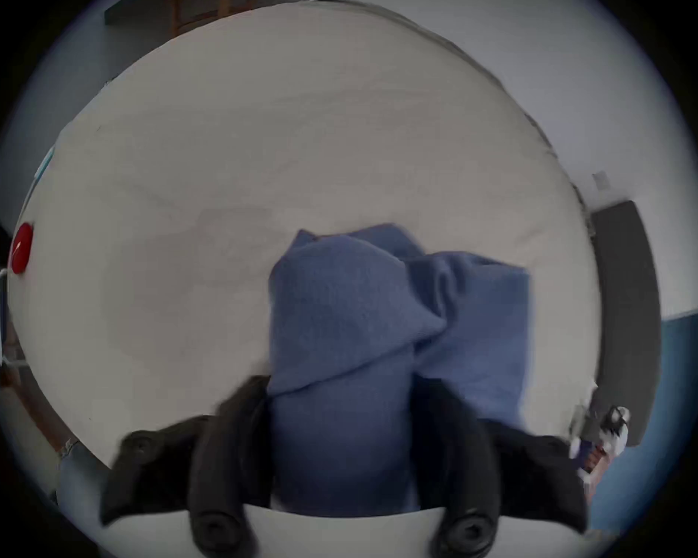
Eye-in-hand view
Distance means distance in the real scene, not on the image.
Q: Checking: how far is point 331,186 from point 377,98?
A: About 148 millimetres, straight-line.
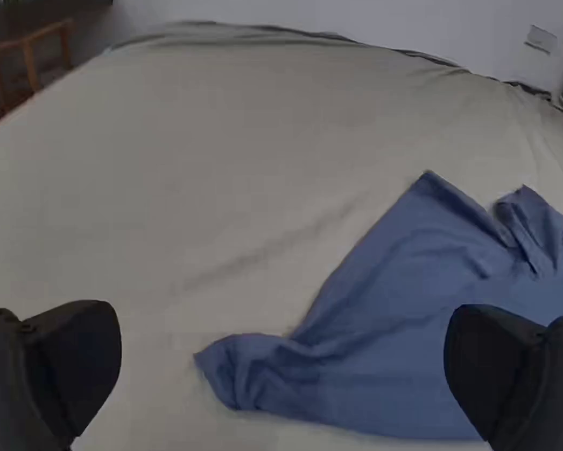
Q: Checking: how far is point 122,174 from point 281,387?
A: About 402 millimetres, straight-line.
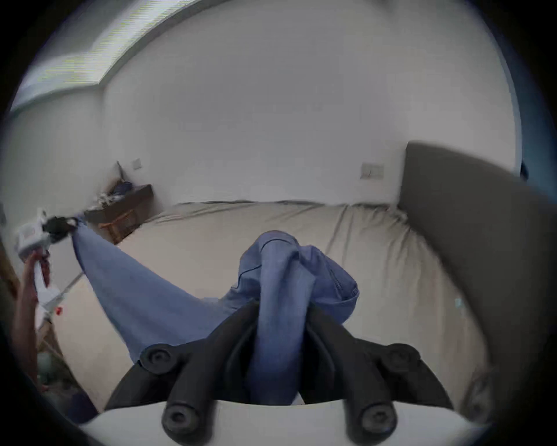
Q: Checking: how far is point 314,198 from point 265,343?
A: About 1166 millimetres, straight-line.
